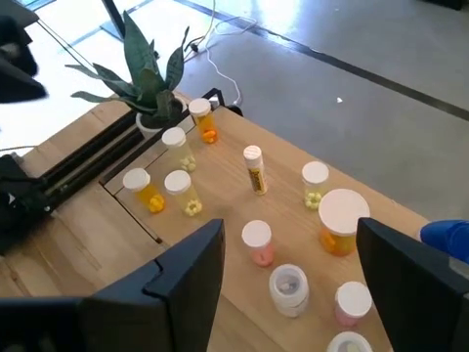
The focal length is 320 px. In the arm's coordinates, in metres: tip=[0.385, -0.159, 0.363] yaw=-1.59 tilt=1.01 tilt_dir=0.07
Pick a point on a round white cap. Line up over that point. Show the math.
Round white cap: at (178, 182)
Going straight down, the gripper lands at: (311, 344)
Error right in the picture ~ -0.124 m
Error up in the picture ~ 0.145 m
Picture right, in the arm's axes = (cos(yaw), sin(yaw)) = (cos(-1.59), sin(-1.59)) = (-0.019, -1.000)
Picture up, in the arm's axes = (-sin(yaw), cos(yaw)) = (1.000, -0.019)
Move = error right * picture right + error up * picture up = -0.124 * (-0.019, -1.000) + 0.145 * (1.000, -0.019) = (0.147, 0.121) m
New position = tip + move = (0.385, -0.159) + (0.147, 0.121) = (0.532, -0.038) m
Length of the move = sqrt(0.147**2 + 0.121**2) = 0.190 m
Lined up already (within 0.02 m)? 0.190 >= 0.02, so no
